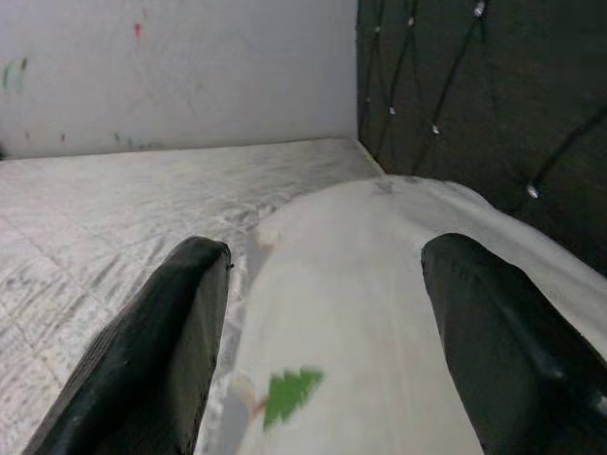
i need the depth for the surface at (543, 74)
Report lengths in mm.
I'd say 378 mm.
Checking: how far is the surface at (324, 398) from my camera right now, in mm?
The surface at (324, 398) sits about 230 mm away.
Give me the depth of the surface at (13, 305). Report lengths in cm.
It's about 58.2 cm away.
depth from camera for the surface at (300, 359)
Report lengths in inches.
Estimated at 10.4 in.
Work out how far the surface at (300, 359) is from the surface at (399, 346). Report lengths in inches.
Straight line: 2.7 in.
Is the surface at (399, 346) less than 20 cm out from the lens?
no
